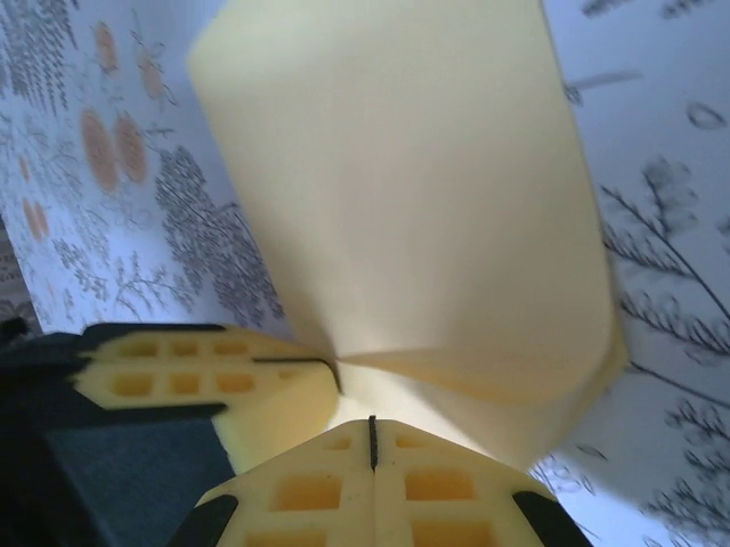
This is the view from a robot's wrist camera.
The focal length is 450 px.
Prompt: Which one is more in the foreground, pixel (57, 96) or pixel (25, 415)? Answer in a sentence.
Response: That would be pixel (25, 415).

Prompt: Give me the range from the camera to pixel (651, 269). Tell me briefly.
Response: Approximately 6.8 centimeters.

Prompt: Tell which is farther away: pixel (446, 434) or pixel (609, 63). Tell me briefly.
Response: Pixel (446, 434).

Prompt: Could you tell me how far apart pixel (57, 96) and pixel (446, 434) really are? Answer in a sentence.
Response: My estimate is 25.9 centimeters.

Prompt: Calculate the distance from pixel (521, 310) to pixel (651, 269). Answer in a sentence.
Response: I get 2.4 centimeters.

